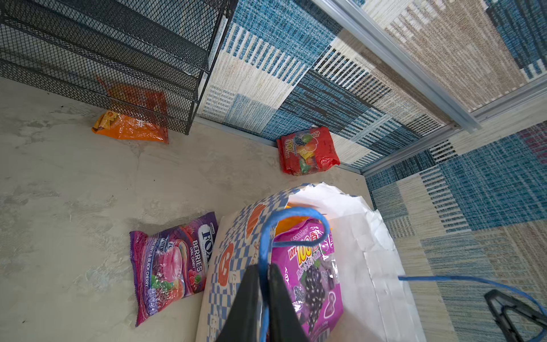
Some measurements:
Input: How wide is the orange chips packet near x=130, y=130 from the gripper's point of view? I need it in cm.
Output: About 4.5 centimetres.
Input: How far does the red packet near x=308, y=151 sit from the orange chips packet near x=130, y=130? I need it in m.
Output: About 0.460 metres.
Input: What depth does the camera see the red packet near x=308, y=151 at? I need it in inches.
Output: About 23.0 inches.
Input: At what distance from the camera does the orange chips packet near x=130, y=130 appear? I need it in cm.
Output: About 41.5 centimetres.
